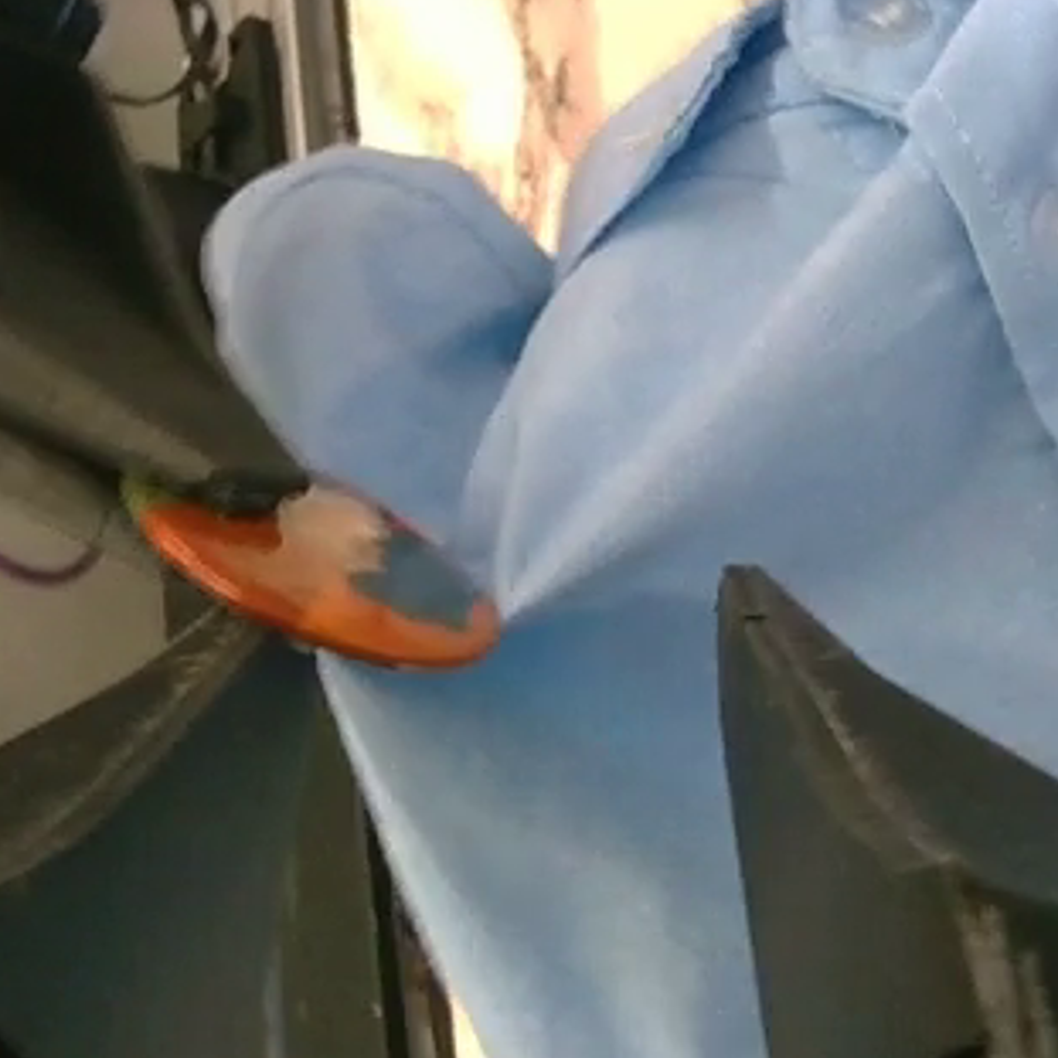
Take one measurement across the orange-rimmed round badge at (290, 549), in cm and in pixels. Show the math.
Physical size ~ 3.6 cm
Endpoints: (168, 493), (493, 643)
Size in pixels = sqrt((493 - 168)**2 + (643 - 493)**2) = 358 px
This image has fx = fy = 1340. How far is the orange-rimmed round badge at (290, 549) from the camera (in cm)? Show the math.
Distance = focal length * physical size / size in pixels = 1340 * 3.6 / 358 = 13.5 cm
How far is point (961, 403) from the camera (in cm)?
21.3
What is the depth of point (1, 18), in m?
0.170
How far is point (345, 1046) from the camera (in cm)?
41.5
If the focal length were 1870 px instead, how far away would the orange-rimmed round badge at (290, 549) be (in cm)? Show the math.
Distance = focal length * physical size / size in pixels = 1870 * 3.6 / 358 = 18.8 cm
